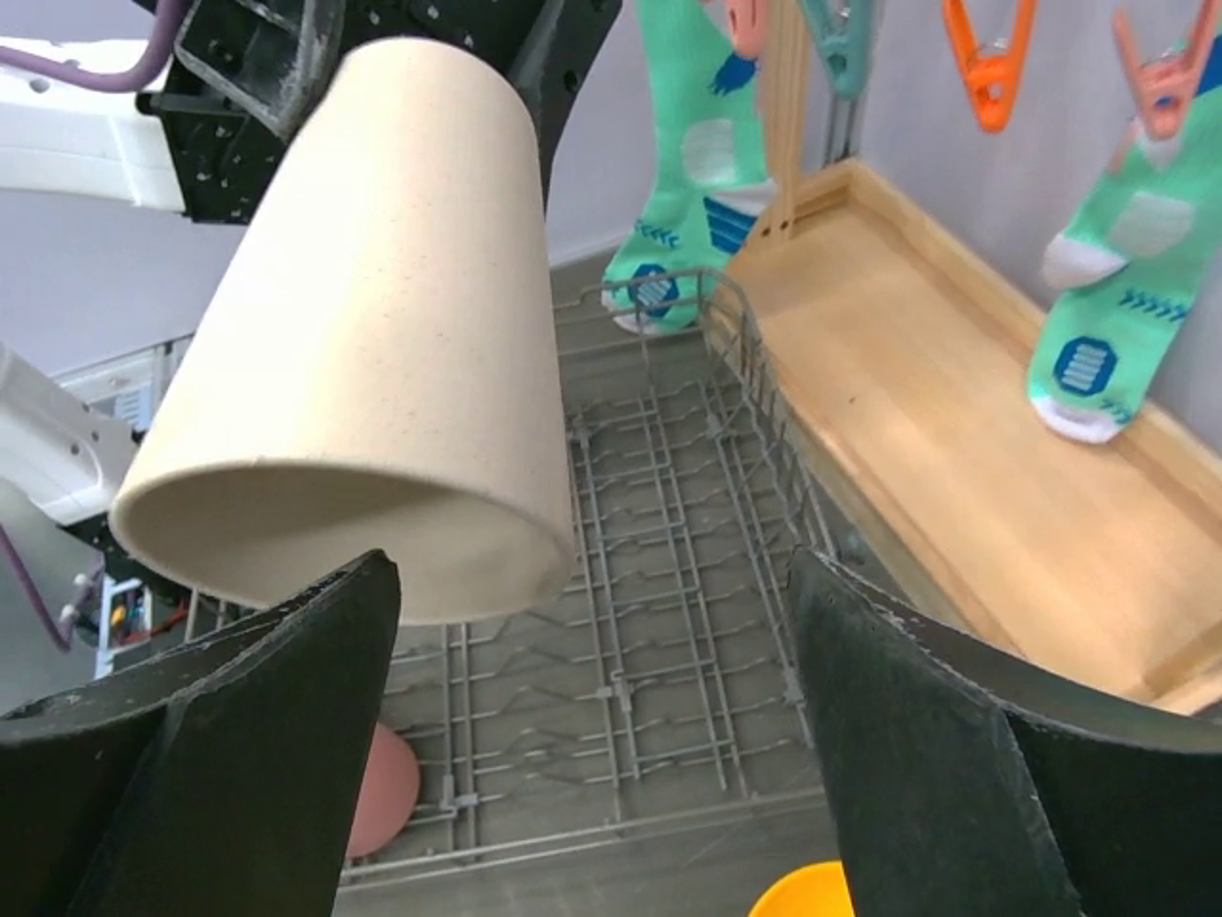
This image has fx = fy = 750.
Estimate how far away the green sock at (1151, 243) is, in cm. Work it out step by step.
Real size ≈ 9.9 cm
Endpoints: (1081, 206), (1204, 272)
Size in the image = √((1204 − 1081)² + (272 − 206)²) = 140 px
Distance from the camera = focal length × real size / size in the image = 750 × 9.9 / 140 = 53.0 cm
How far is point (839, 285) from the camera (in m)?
0.74
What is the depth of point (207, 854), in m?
0.08
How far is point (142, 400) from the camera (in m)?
0.77
